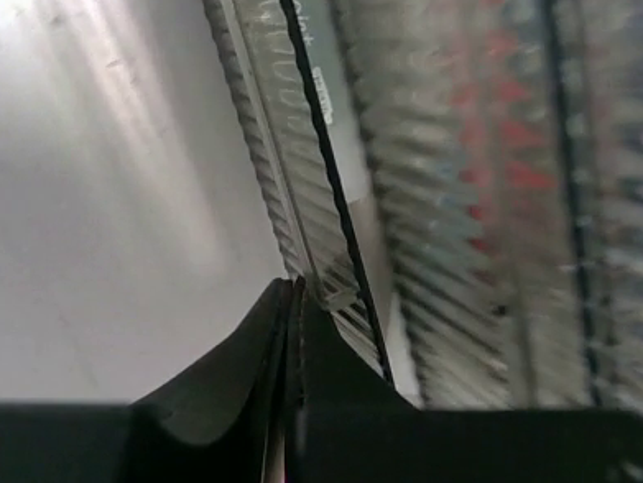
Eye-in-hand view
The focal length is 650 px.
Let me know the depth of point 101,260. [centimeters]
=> 15.5cm.
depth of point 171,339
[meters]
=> 0.168m.
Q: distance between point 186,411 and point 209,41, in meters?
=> 0.102m.
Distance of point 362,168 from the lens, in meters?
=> 0.116m.
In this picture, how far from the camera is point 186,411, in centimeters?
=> 7.5cm.
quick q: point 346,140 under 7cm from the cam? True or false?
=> False.
